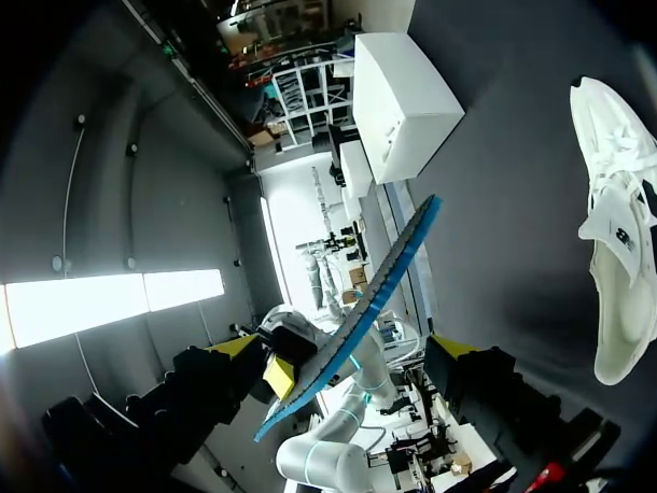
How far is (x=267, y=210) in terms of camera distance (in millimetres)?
5059

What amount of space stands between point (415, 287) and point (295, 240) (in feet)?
13.09

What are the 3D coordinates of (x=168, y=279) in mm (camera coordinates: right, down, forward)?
(-1381, 261, 1577)

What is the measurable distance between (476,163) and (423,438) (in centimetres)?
465.7

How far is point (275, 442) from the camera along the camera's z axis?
10.625 ft

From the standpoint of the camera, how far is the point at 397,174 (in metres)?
0.64

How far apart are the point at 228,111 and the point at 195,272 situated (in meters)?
3.46

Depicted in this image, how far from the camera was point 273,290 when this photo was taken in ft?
16.01

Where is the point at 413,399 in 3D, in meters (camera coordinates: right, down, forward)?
(0.746, 1.392, 1.602)

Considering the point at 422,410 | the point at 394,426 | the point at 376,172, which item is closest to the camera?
the point at 376,172

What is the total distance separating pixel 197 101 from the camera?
2701 millimetres

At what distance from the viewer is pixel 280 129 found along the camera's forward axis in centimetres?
420.0

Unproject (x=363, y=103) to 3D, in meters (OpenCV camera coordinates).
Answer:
(0.102, -0.452, 0.606)

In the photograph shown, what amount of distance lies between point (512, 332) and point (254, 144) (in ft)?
17.56

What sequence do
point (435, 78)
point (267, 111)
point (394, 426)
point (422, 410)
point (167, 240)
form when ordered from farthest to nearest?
1. point (394, 426)
2. point (267, 111)
3. point (167, 240)
4. point (422, 410)
5. point (435, 78)

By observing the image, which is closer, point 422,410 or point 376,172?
point 376,172

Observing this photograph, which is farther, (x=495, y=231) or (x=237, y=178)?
(x=237, y=178)

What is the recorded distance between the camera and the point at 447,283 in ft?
2.15

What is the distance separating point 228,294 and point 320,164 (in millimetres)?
3390

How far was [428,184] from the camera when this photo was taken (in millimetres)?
625

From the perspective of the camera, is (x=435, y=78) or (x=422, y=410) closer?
(x=435, y=78)

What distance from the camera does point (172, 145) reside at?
9.633 feet

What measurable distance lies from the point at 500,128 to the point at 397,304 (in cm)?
149.3
